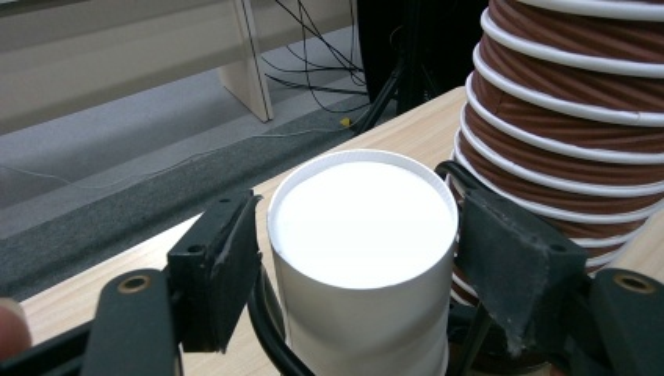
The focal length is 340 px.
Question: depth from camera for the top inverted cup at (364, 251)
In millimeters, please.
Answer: 82

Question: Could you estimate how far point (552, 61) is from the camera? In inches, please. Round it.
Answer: 4

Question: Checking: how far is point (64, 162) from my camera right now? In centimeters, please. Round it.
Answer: 148

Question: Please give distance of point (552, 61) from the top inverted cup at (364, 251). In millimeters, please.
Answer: 83

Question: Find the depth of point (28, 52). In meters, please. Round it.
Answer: 1.01

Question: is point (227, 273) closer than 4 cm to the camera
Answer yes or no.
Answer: no

